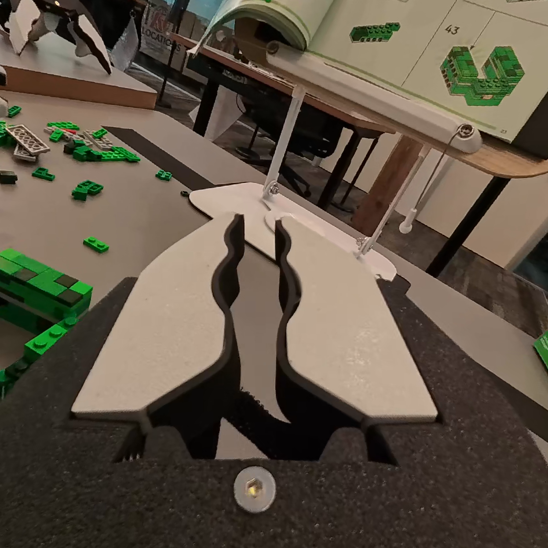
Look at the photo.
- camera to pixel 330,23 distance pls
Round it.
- Around 12 in.
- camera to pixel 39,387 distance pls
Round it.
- Around 3 in.
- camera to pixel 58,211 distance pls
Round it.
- Around 10 in.
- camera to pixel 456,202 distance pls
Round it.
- Around 135 in.
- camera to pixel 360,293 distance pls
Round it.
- Around 4 in.
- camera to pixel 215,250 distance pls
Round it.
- Around 4 in.
